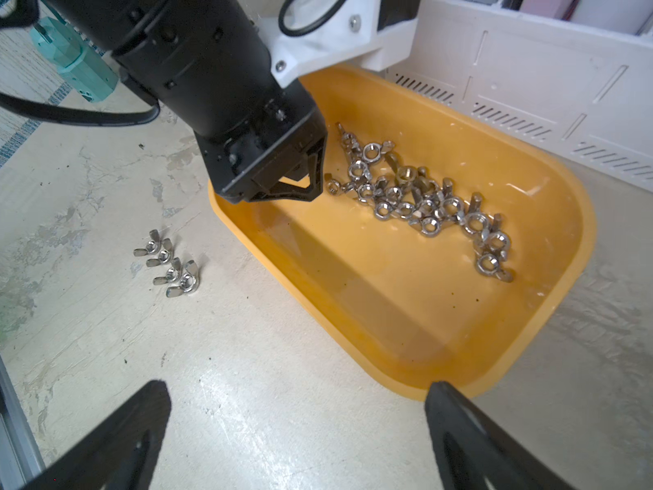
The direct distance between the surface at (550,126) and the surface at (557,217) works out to 9.1 cm.
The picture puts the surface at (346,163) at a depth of 28.3 cm.
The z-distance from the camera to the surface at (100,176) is 35.2 cm.
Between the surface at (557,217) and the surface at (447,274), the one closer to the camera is the surface at (557,217).
